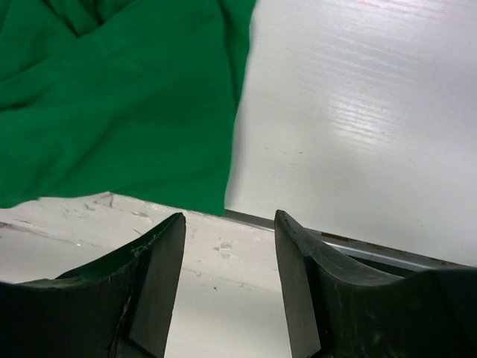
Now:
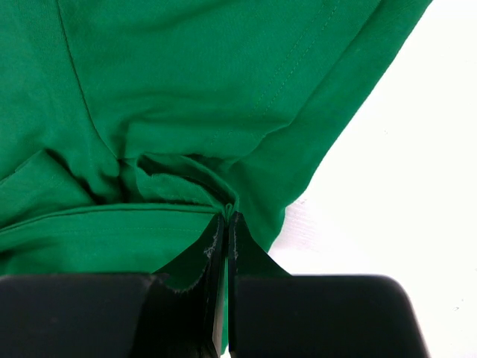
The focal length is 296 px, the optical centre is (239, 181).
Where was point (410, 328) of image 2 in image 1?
on the gripper
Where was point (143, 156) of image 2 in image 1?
out of view
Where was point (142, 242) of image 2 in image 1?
out of view
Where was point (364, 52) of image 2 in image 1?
out of view
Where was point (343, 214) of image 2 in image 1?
out of view
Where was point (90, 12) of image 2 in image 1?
out of view
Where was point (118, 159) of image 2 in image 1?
out of view
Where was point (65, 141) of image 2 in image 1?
out of view
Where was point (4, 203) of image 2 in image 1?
out of view
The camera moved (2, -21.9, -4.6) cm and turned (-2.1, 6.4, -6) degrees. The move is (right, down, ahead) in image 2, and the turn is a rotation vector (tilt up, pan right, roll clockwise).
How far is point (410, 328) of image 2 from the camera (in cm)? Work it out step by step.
Same point in image 1: it moves with the camera, so can't triangulate
Depth by eye: about 3.0 cm
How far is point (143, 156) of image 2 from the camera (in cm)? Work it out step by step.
Same point in image 1: out of view, so can't triangulate
Depth by eye: about 16.3 cm
